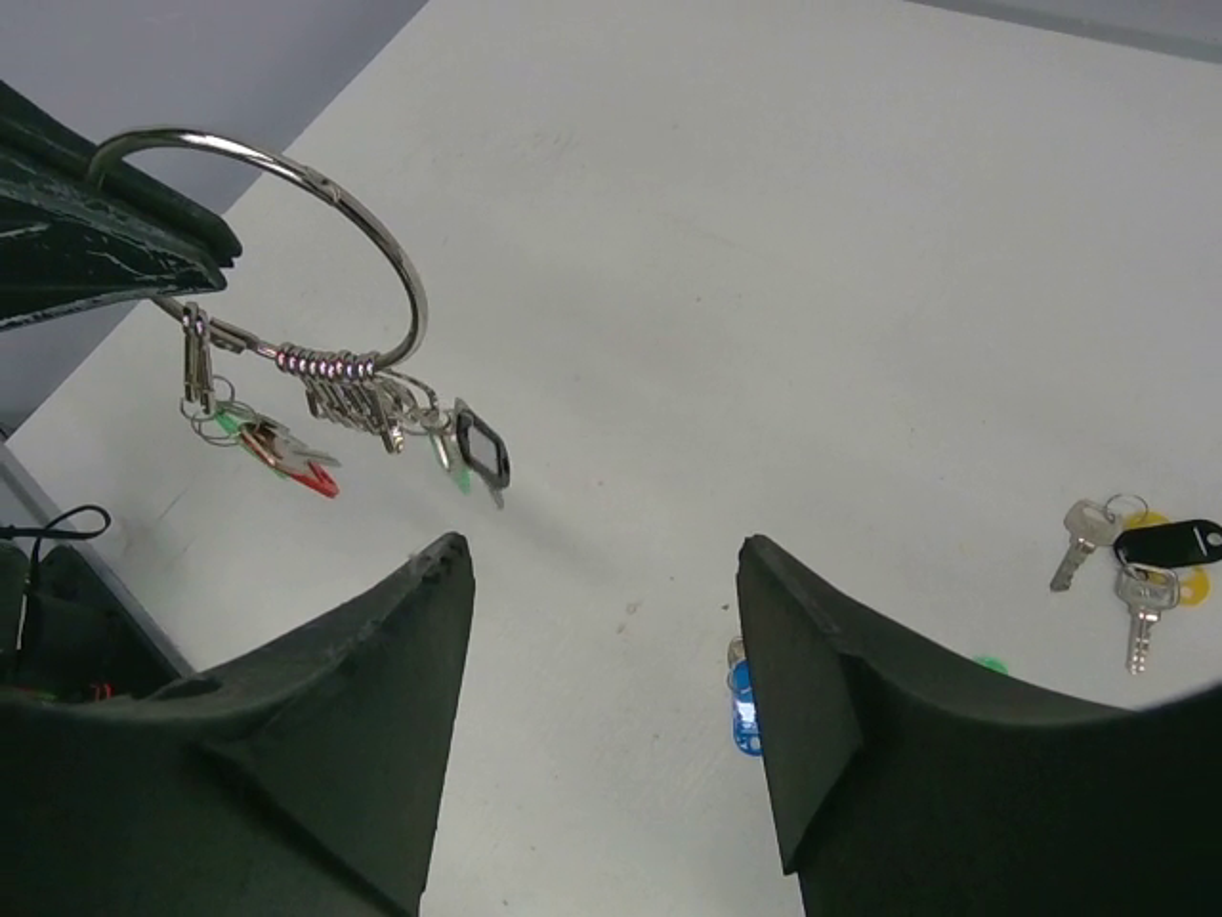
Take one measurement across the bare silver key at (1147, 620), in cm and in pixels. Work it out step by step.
Physical size ≈ 4.7 cm
Endpoints: (1147, 566), (1147, 663)
Size in the image = 663 − 566 = 97 px
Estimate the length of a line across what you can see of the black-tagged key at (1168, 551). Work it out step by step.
Physical size ≈ 2.2 cm
Endpoints: (1165, 523), (1171, 569)
Size in the image = √((1171 − 1165)² + (569 − 523)²) = 46 px
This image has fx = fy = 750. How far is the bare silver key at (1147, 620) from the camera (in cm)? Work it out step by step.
Distance = focal length × physical size / size in the image = 750 × 4.7 / 97 = 36.3 cm
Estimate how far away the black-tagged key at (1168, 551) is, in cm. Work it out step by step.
Distance = focal length × physical size / size in the image = 750 × 2.2 / 46 = 35.9 cm
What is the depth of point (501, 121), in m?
0.640
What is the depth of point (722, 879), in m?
0.360
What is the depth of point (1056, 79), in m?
0.504
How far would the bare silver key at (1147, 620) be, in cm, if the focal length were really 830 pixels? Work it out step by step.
Distance = focal length × physical size / size in the image = 830 × 4.7 / 97 = 40.2 cm
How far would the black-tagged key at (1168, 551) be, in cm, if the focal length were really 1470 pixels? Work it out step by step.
Distance = focal length × physical size / size in the image = 1470 × 2.2 / 46 = 70.3 cm
